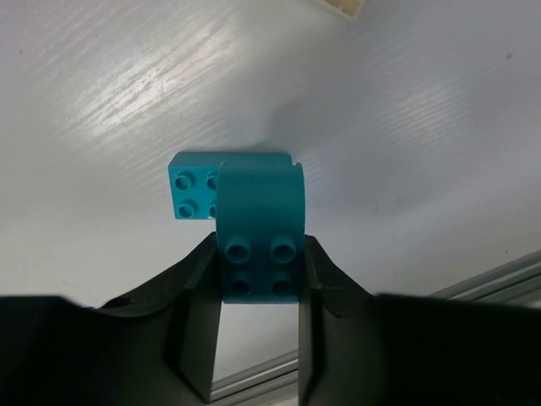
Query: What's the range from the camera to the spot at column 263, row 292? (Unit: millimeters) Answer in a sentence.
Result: Looking through the camera, the spot at column 263, row 292 is about 127 mm away.
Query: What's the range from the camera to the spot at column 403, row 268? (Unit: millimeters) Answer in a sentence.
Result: Looking through the camera, the spot at column 403, row 268 is about 227 mm away.
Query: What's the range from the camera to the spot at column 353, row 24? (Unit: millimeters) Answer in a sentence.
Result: Looking through the camera, the spot at column 353, row 24 is about 155 mm away.
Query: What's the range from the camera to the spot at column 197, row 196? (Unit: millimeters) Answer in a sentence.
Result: Looking through the camera, the spot at column 197, row 196 is about 173 mm away.
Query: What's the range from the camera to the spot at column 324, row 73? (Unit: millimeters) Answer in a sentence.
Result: Looking through the camera, the spot at column 324, row 73 is about 165 mm away.
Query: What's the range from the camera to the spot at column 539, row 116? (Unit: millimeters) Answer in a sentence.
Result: Looking through the camera, the spot at column 539, row 116 is about 178 mm away.
